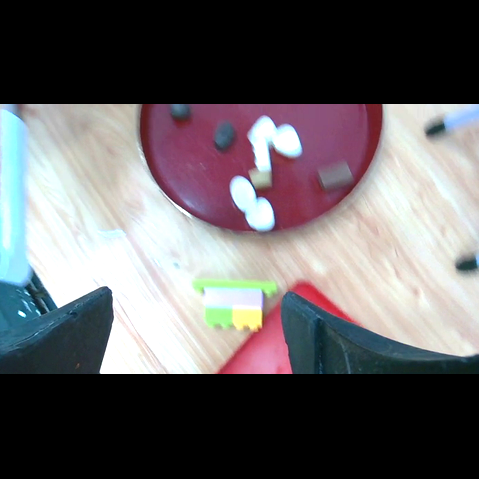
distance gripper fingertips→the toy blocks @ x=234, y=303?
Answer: 19 cm.
